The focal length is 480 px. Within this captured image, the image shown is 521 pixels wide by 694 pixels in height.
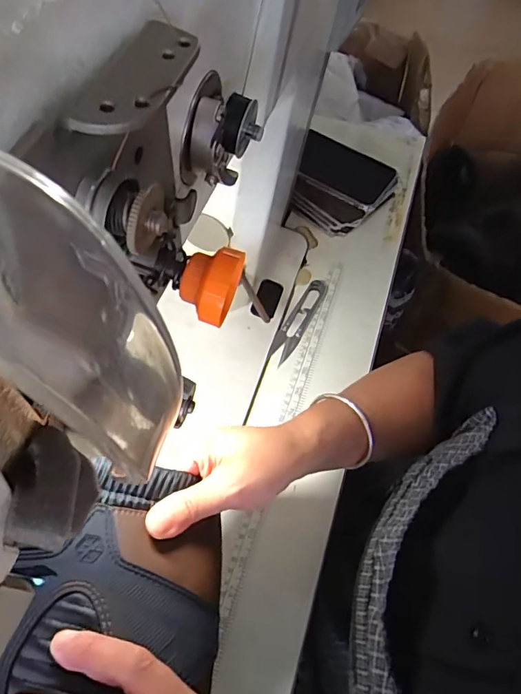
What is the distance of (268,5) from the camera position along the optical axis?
0.186 m

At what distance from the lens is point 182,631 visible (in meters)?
0.255

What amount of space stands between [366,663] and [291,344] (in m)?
0.316

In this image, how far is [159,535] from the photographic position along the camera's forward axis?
0.898 ft

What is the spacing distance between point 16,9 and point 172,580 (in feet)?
0.874

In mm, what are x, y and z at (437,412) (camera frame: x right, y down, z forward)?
(153, 57, 410)

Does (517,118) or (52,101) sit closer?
(52,101)

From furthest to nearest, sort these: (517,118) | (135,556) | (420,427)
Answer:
(517,118) > (420,427) > (135,556)

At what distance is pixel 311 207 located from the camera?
2.007ft

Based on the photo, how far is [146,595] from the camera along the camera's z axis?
10.17 inches

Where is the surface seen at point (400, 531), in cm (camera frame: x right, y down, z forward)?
(8.5, 11.2, 29.0)

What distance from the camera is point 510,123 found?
110.9 centimetres

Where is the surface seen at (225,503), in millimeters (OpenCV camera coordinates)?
(-22, 95, 291)

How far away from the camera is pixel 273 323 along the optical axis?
1.794 ft

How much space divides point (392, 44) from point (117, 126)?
1.304m

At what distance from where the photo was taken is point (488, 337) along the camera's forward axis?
402 mm

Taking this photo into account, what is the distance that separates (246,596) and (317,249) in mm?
401

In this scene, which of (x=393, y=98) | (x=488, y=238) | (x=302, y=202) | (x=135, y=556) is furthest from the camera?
(x=393, y=98)

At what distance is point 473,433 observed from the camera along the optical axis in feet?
1.072

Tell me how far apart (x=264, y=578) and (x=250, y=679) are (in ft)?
0.248

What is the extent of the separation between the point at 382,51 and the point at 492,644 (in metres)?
1.271

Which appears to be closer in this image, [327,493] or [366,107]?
[327,493]

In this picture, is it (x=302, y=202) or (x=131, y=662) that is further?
(x=302, y=202)
